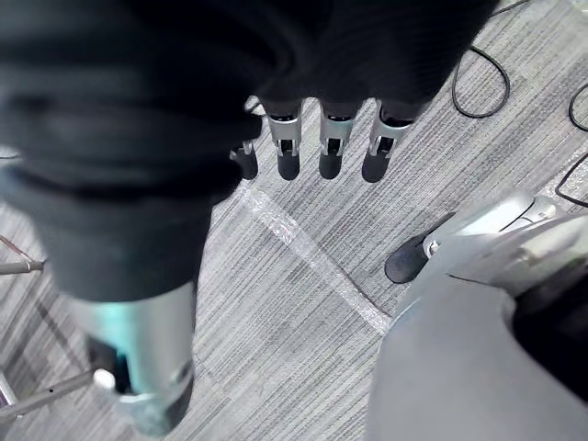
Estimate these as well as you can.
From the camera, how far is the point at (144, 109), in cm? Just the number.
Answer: 4.4
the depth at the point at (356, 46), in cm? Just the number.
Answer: 6.5
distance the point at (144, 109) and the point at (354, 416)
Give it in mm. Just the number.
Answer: 705
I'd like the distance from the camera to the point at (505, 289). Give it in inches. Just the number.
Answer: 5.5
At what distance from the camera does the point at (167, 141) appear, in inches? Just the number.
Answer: 1.9
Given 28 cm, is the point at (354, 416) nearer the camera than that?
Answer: No.
